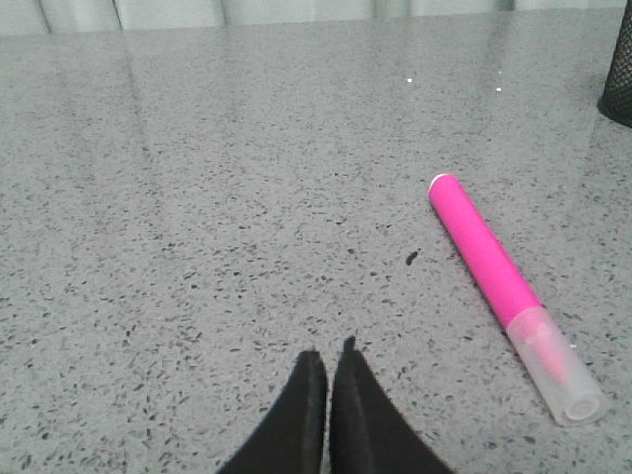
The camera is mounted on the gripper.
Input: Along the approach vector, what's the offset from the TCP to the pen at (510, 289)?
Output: 6.8 cm
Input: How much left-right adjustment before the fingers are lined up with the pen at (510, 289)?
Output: right 6.4 cm
